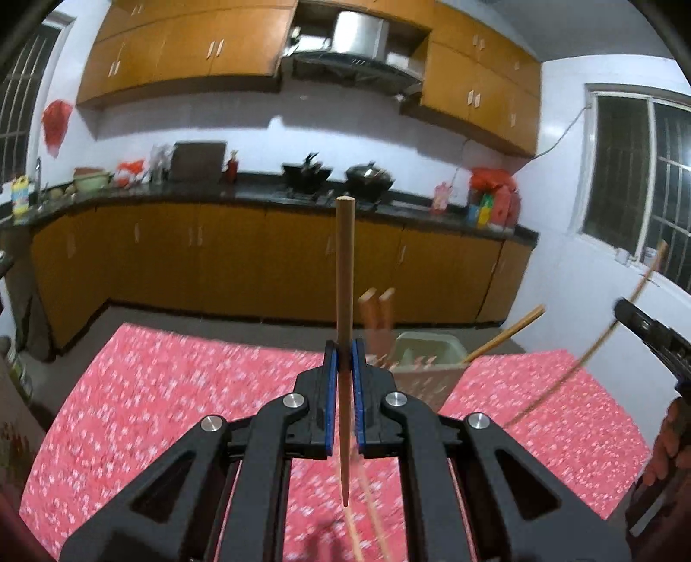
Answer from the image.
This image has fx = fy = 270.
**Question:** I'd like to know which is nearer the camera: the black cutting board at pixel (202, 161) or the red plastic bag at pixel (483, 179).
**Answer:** the black cutting board

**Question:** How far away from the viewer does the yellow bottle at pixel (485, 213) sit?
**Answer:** 189.5cm

